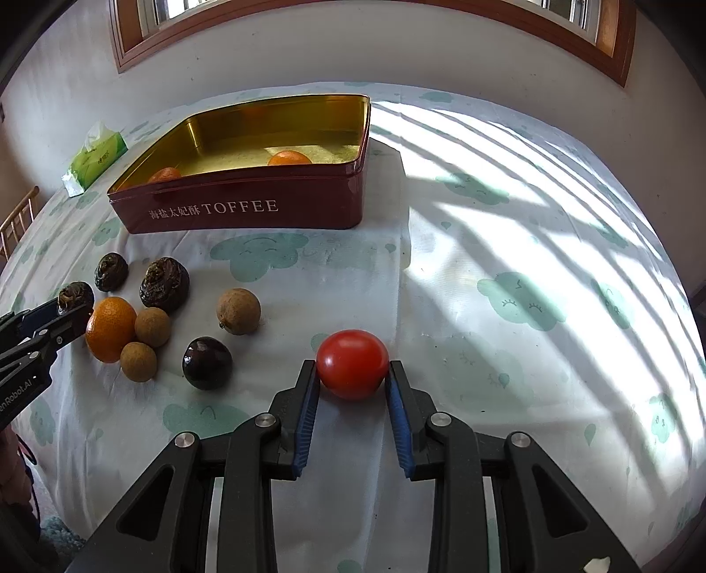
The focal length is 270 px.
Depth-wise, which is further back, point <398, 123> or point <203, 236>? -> Point <398, 123>.
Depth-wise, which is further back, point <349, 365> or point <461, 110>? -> Point <461, 110>.
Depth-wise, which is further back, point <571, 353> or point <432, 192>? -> Point <432, 192>.
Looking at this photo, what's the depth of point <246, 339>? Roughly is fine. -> 140 mm.
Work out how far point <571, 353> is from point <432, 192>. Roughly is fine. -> 165 mm.
